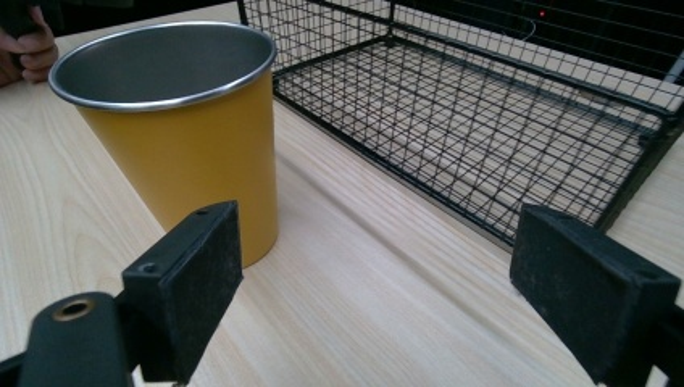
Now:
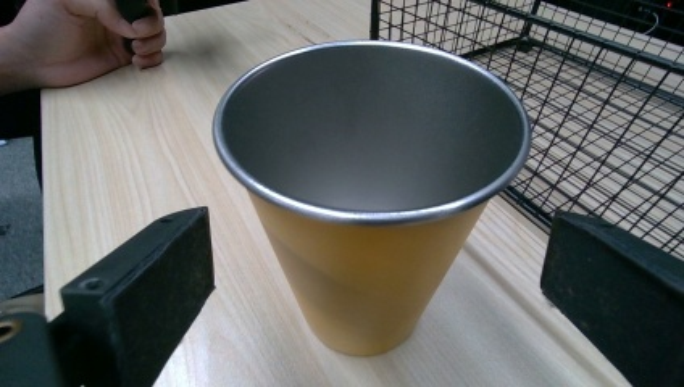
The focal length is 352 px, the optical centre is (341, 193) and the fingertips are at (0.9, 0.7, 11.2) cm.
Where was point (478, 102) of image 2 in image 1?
[258, 52]
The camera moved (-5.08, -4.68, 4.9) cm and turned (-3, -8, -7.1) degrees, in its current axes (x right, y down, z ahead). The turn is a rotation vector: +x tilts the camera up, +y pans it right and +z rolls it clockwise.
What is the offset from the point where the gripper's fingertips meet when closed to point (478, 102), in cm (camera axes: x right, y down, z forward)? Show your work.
Match in image 1: (258, 52)
Lens distortion: small
Without the rotation = (258, 52) rotated by (3, 8, 7.1) degrees = (326, 27)
Parallax in x = 326 - 478 = -152 px
Pixels from centre = 326 - 341 = -15 px
Depth = (focal length * move right - pixels from centre * move ahead) / parallax = (352 * (-5.08) - (-15) * 4.9) / (-152) = (-1788.16 - (-73.5)) / (-152) = -1714.66 / (-152) = 11.3 cm
Right of the camera = (x - centre x) * depth / focal length = (478 - 341) * 11.3 / 352 = 4.4 cm
Down from the camera = (y - centre y) * depth / focal length = (102 - 193) * 11.3 / 352 = -2.9 cm
Offset = (right, down, depth) - fingertips = (4.4, -2.9, 11.3) - (0.9, 0.7, 11.2) = (3.5, -3.6, 0.1) cm
If I closed now, would that point be between the fingertips? no
